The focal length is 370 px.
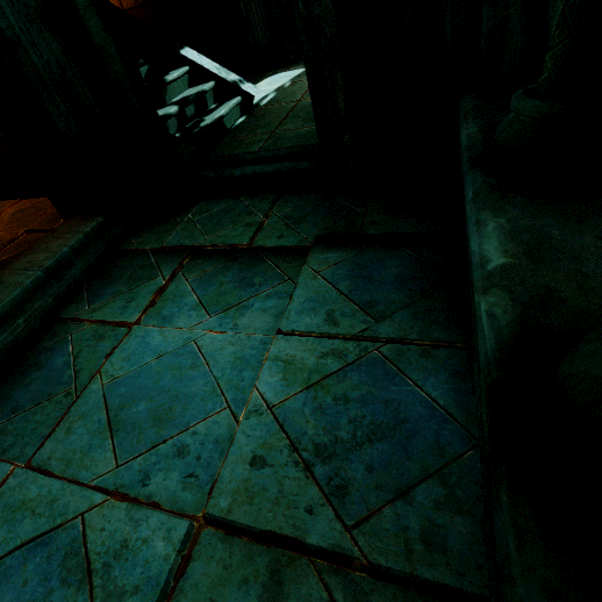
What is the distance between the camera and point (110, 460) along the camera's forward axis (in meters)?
1.67

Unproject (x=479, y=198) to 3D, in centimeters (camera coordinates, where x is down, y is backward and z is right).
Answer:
(-32, -116, 55)

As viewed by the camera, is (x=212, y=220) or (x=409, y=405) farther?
(x=212, y=220)

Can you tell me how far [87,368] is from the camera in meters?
2.18

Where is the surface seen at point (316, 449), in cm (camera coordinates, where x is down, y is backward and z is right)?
(57, -148, 6)

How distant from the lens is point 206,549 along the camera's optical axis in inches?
53.0

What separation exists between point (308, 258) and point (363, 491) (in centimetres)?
142

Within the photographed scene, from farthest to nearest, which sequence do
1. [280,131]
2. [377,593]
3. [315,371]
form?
[280,131] → [315,371] → [377,593]

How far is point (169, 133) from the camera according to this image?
146 inches

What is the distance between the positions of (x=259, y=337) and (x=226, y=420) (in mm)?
487

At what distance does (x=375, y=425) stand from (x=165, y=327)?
1.40 m

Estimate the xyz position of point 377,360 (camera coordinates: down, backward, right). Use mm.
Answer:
(266, -1720, 340)

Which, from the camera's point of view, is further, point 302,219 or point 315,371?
point 302,219

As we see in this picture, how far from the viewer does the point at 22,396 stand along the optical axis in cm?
212

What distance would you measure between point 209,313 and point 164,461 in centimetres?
93

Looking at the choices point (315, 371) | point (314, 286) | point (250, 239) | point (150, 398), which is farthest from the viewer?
point (250, 239)

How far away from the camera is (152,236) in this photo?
3169mm

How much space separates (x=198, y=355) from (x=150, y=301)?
2.32 ft

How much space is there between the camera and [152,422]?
5.82 ft

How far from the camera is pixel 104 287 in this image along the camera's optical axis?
2.74 metres

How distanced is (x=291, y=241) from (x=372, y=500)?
69.4 inches

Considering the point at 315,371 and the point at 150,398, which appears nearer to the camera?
the point at 315,371

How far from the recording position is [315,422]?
1.56 metres
